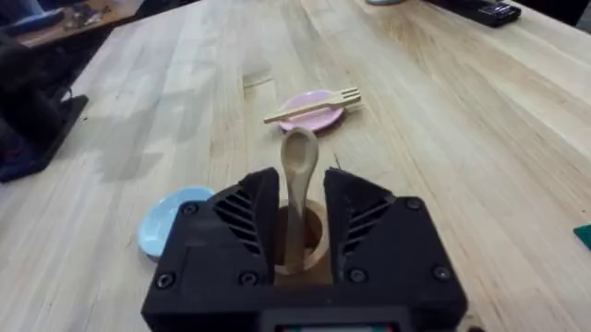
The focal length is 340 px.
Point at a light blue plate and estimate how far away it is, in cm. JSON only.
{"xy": [159, 219], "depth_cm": 32.2}
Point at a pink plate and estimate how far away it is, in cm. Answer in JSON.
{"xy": [319, 119], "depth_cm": 38.0}
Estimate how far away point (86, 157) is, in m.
0.458
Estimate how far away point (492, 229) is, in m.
0.239
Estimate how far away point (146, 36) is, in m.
0.808
